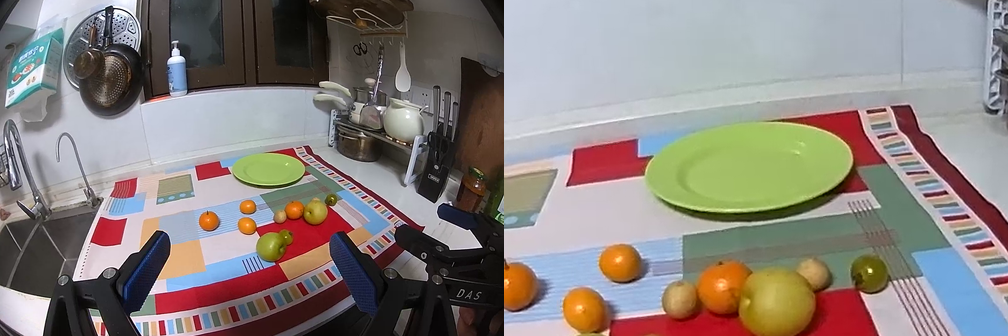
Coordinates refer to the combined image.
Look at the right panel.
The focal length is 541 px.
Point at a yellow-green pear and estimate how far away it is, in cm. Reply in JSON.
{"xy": [778, 304], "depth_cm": 34.0}
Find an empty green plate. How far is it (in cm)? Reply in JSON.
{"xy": [748, 165], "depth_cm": 60.3}
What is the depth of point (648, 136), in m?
0.680
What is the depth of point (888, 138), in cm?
64.5
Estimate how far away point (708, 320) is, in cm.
38.7
